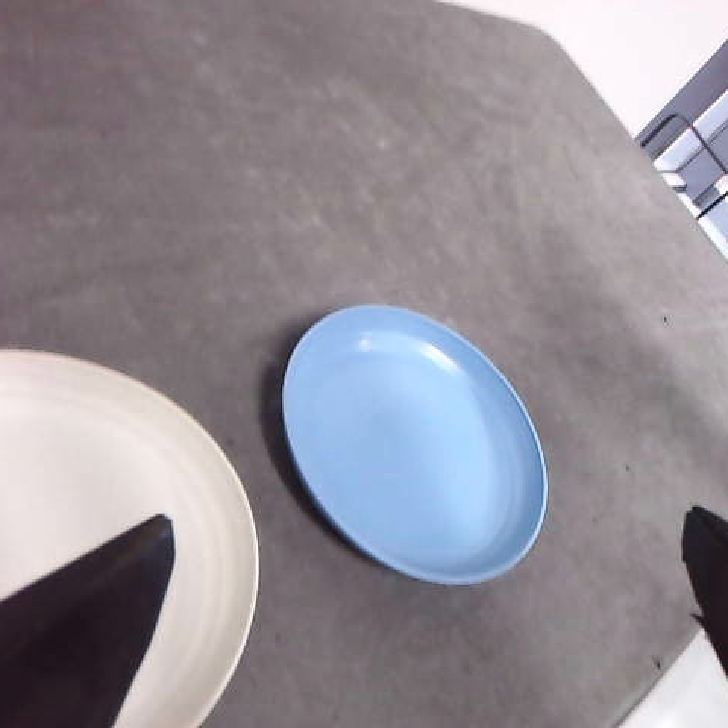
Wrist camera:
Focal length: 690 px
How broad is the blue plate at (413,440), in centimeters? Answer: 19.6 cm
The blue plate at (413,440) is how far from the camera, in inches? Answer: 18.2 in
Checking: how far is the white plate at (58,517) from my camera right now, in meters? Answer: 0.322 m
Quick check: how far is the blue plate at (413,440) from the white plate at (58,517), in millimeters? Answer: 214 mm
